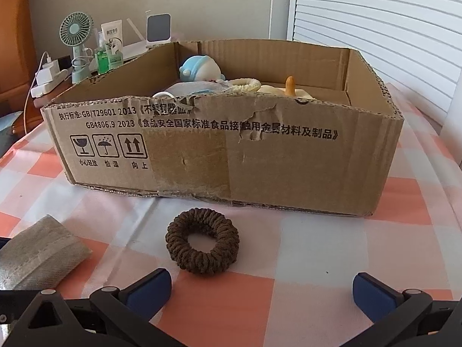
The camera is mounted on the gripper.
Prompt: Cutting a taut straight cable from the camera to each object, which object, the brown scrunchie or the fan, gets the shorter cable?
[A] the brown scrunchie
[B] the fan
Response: [A]

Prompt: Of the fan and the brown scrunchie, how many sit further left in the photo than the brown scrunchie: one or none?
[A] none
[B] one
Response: [B]

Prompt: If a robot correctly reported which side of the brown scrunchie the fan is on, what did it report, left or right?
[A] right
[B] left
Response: [B]

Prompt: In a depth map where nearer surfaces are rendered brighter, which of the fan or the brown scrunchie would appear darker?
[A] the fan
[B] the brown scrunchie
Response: [A]

